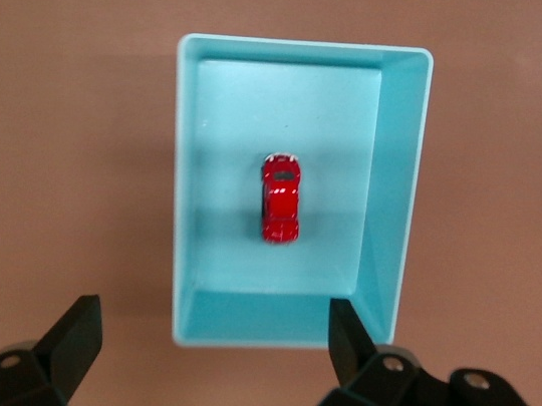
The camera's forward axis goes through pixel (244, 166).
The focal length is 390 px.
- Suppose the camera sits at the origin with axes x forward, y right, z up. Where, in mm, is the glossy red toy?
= (452, 42, -5)
